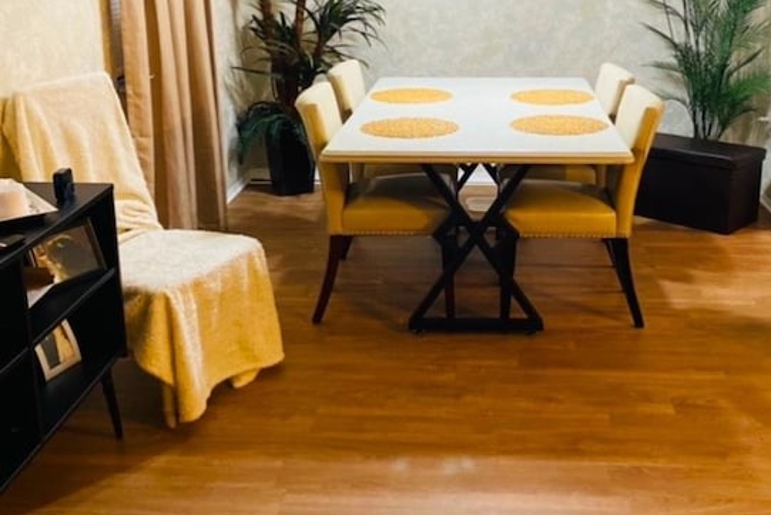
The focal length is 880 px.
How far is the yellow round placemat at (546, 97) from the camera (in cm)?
390.0
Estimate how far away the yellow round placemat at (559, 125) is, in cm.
334.2
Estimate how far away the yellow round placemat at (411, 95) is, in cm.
393.9
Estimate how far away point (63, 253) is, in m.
2.494
